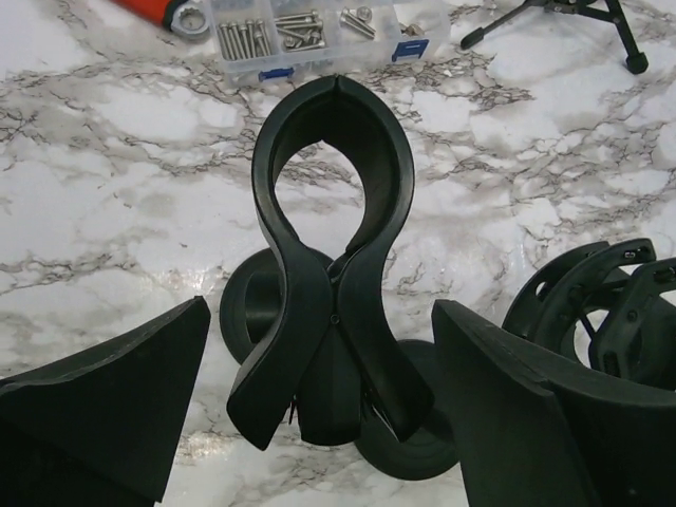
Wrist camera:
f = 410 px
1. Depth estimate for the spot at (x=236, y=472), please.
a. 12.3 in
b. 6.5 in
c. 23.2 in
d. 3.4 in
a. 12.3 in
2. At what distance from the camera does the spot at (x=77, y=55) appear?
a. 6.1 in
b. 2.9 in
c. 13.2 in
c. 13.2 in
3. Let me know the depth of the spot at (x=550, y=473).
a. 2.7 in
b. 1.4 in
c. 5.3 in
a. 2.7 in
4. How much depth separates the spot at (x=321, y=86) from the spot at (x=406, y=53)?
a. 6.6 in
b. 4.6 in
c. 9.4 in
c. 9.4 in
